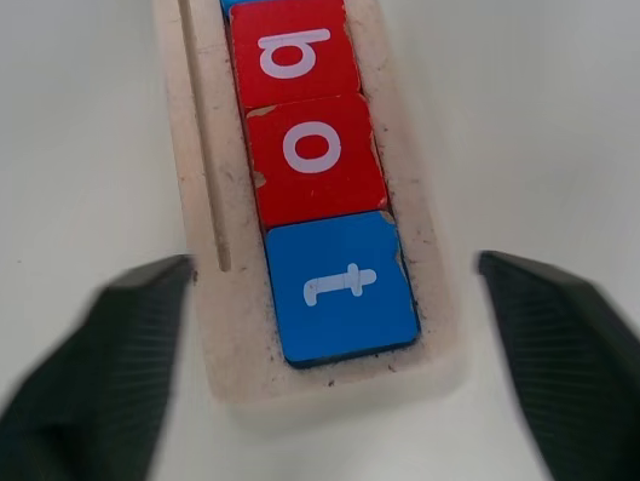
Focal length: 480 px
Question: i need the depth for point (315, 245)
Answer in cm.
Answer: 11.1

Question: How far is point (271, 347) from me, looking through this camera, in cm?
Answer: 11.2

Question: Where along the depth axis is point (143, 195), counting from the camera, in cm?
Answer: 12.9

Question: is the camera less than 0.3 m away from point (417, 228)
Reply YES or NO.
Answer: YES

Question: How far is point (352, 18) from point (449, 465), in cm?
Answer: 11.7

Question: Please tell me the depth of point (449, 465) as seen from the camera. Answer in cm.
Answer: 11.5

